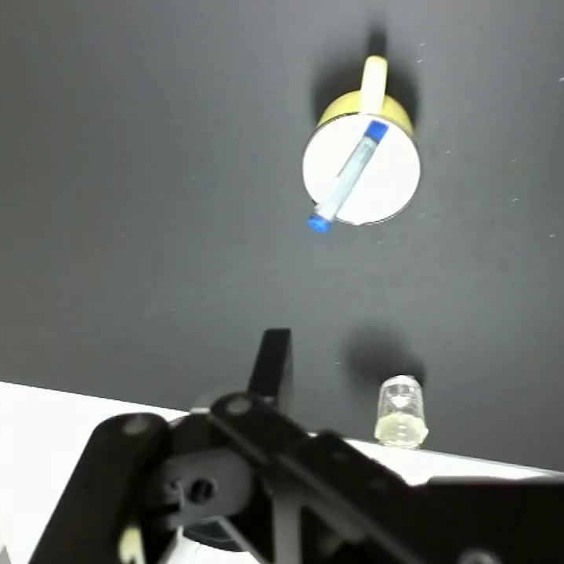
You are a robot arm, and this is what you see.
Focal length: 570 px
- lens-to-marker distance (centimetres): 45.2
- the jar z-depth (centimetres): 63.5
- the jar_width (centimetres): 5.2
